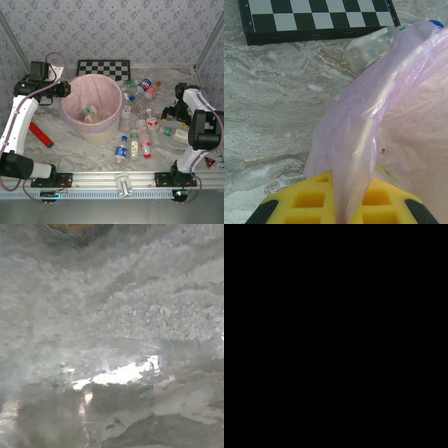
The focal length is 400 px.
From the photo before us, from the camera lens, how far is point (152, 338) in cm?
12.7

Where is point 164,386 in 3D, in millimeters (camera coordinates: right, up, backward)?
(18, -17, -135)

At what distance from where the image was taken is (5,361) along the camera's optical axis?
0.13m

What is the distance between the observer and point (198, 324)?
12.3 centimetres

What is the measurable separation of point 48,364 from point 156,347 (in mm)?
36

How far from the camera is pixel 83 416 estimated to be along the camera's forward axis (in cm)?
14.3

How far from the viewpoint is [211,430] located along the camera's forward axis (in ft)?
0.47

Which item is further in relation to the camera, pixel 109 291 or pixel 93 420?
pixel 93 420

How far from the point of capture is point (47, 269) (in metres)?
0.12

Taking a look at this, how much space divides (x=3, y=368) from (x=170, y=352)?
55mm

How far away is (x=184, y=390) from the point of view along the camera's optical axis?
13.5 centimetres

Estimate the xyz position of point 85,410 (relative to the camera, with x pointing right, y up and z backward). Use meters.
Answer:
(-0.009, -0.026, -0.142)

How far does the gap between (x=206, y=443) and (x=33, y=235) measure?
93mm

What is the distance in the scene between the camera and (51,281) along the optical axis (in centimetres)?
12.1

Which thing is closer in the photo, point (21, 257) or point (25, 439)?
point (21, 257)

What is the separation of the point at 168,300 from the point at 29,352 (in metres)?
0.05

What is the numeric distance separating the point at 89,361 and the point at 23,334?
2.2 centimetres

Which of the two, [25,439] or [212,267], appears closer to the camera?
[212,267]

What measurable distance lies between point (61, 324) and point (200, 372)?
0.05 m

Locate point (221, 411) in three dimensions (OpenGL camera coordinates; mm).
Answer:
(39, -27, -138)

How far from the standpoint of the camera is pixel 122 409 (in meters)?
0.14
